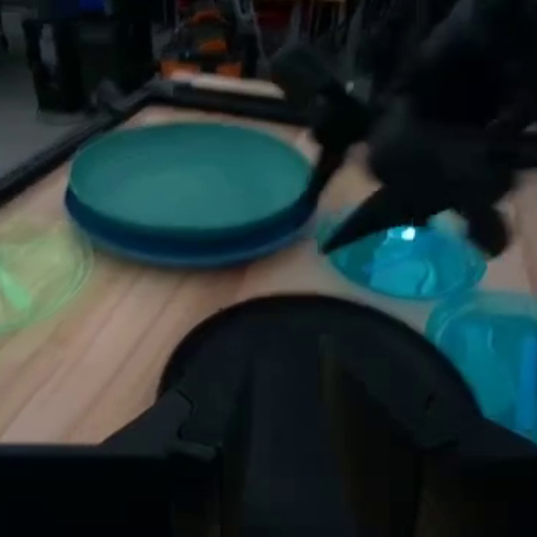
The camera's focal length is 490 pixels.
(1) Please determine whether the blue plate seen at (188, 246) exceeds 14 cm in straight-line distance from the gripper's fingertips.
(a) Yes (b) No
Solution: (a)
(2) Would the teal plate seen at (190, 179) remain out of reach after the fingertips travel 20 cm straight toward it?
(a) Yes (b) No
Solution: (a)
